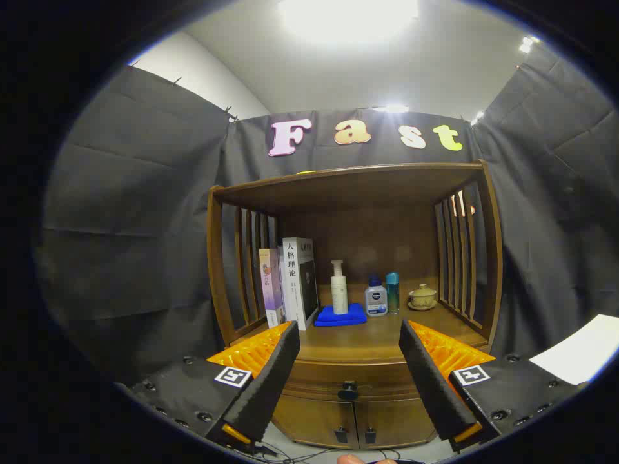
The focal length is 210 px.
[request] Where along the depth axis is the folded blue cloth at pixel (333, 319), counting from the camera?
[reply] 19.6 in
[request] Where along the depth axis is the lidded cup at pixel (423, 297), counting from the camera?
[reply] 19.5 in
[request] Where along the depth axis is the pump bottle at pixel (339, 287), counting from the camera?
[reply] 22.0 in
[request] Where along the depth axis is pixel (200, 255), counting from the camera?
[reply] 36.9 in
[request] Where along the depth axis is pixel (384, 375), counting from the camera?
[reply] 10.6 in
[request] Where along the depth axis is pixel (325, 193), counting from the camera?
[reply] 18.9 in
